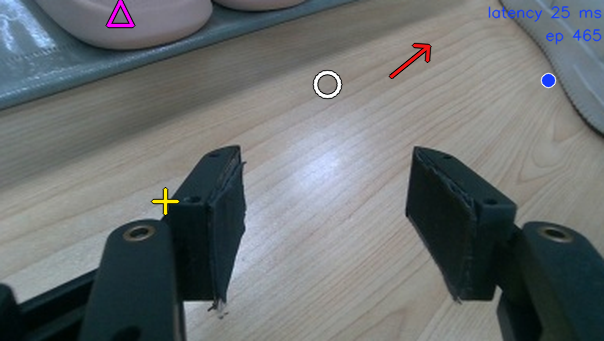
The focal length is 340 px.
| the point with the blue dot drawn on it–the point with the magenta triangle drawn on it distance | 36.0 cm |
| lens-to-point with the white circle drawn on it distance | 24.0 cm |
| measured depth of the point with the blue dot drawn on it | 32.3 cm |
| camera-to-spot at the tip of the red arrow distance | 29.9 cm |
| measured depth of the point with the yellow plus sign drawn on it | 16.8 cm |
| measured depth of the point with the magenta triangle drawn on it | 17.8 cm |
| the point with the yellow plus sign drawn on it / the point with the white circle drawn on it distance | 13.5 cm |
